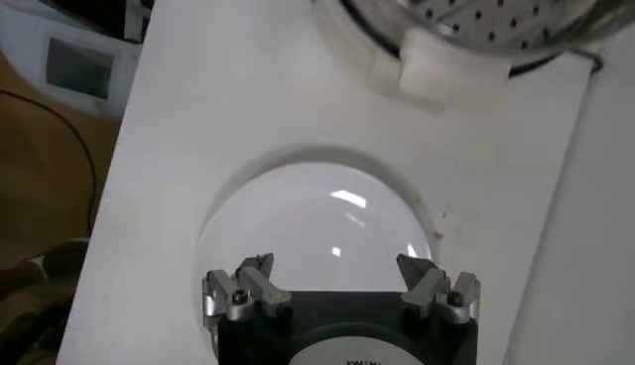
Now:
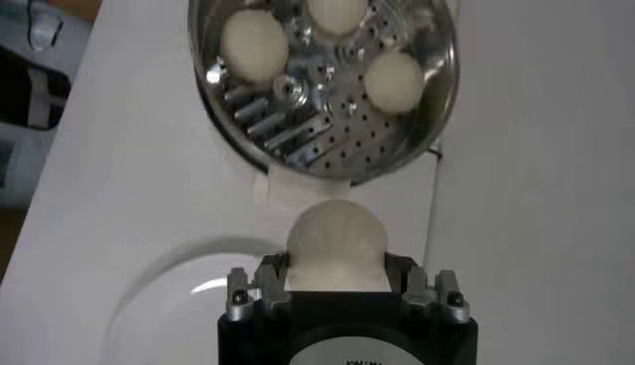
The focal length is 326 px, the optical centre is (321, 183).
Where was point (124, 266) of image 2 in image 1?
[218, 167]
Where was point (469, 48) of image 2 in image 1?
out of view
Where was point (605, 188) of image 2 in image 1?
out of view
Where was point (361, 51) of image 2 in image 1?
out of view
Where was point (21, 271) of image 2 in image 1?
[126, 161]
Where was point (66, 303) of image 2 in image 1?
[166, 197]
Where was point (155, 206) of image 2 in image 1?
[249, 106]
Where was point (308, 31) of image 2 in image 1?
out of view
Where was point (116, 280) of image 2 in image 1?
[211, 180]
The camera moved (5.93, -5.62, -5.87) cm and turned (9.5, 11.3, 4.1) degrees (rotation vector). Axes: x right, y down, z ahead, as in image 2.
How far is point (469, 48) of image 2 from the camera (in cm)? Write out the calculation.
In image 1: out of view, so can't triangulate
Estimated depth ~ 65.0 cm
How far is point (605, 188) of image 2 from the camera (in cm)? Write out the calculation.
In image 1: out of view, so can't triangulate
Estimated depth ~ 31.7 cm
